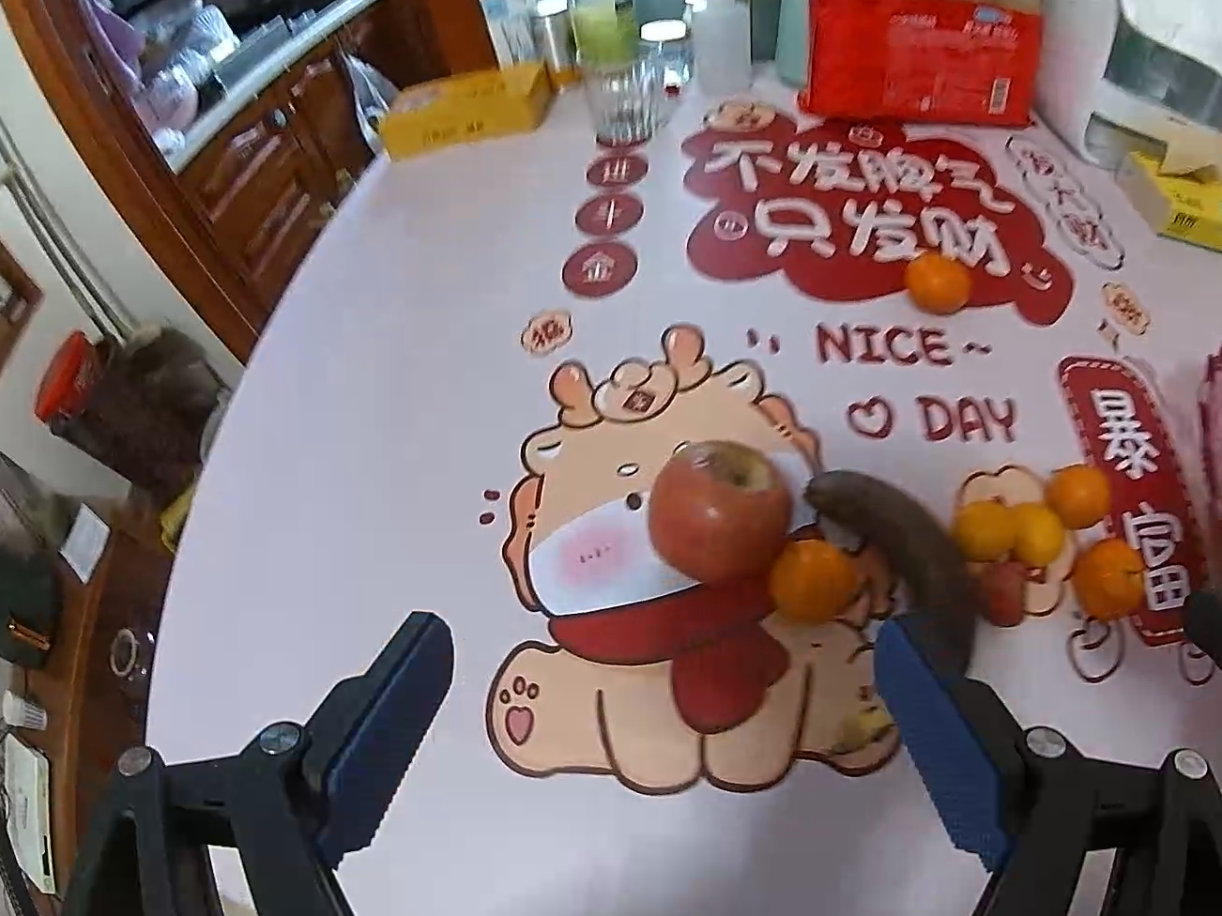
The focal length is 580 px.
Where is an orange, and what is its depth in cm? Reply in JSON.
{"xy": [813, 580], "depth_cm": 25.0}
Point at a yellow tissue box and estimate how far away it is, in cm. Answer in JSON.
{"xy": [480, 105], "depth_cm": 50.2}
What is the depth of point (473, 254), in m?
0.433
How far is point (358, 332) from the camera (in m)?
0.405
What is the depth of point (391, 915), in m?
0.210
